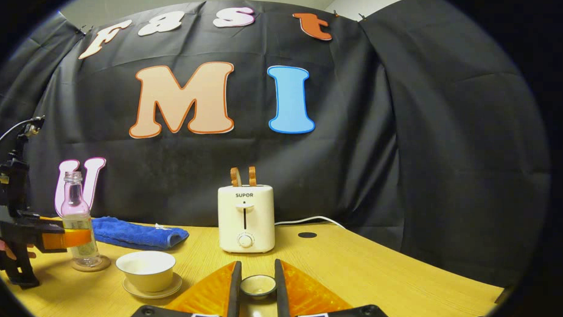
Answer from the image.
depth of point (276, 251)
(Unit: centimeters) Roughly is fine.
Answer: 42
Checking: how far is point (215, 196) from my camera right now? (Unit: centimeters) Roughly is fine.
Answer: 66
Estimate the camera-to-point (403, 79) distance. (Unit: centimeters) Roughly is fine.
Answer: 66
